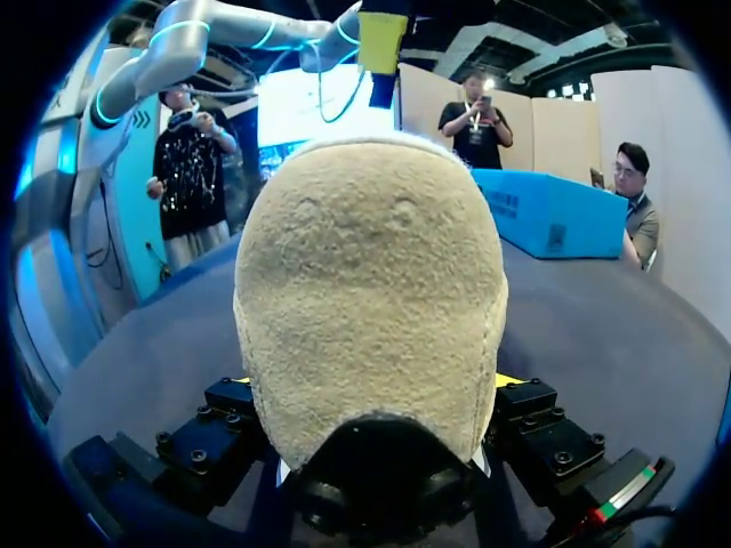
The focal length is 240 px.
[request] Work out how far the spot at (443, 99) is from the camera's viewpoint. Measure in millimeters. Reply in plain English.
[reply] Along the camera's viewing axis, the spot at (443, 99) is 1603 millimeters out.
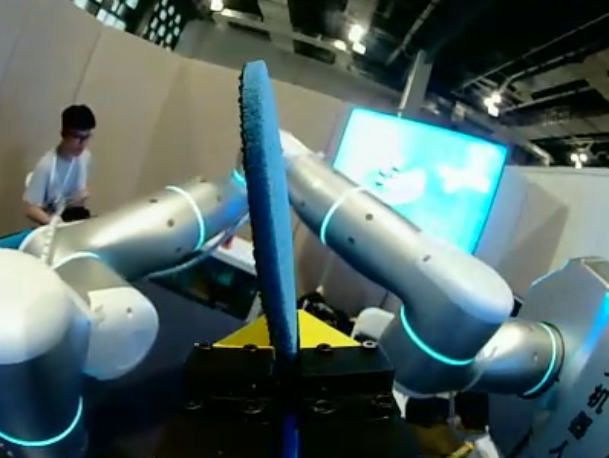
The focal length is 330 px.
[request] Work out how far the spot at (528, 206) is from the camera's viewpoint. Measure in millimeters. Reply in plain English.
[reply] Along the camera's viewing axis, the spot at (528, 206) is 2154 millimeters out.
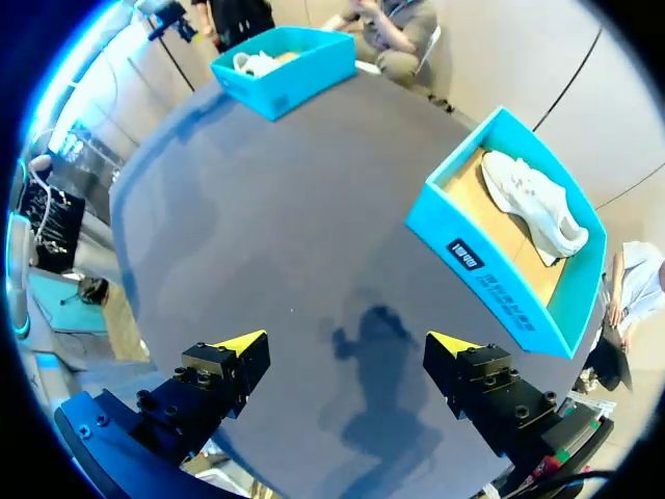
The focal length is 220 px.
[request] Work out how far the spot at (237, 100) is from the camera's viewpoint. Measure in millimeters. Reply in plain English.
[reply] Along the camera's viewing axis, the spot at (237, 100) is 494 millimeters out.
